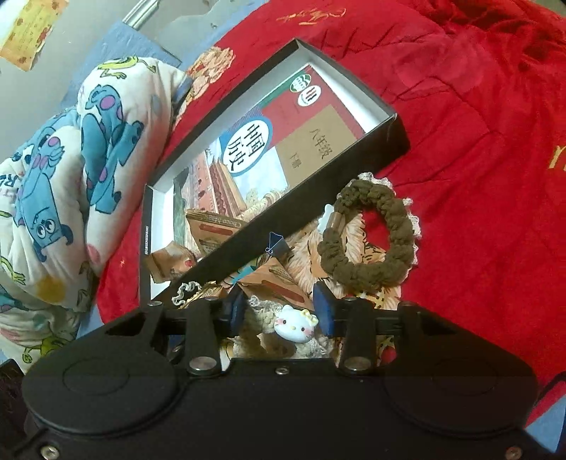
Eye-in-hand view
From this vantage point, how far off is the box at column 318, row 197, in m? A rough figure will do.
0.19 metres.
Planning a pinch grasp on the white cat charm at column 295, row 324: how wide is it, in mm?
18 millimetres
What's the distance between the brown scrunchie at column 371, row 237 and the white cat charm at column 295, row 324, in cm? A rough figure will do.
Somewhere around 9 centimetres.
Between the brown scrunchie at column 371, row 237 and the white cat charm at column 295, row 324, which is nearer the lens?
Going with the white cat charm.
